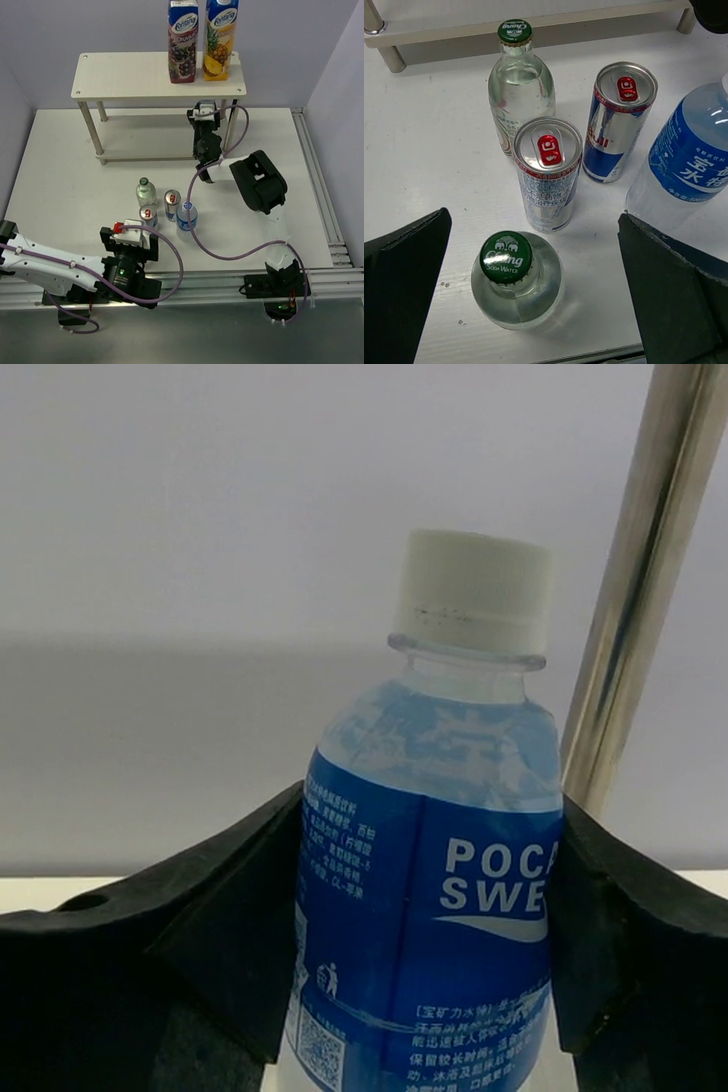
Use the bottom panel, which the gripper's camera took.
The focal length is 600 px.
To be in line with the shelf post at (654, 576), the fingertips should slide 73 millimetres right.
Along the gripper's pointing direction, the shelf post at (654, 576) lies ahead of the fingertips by 82 millimetres.
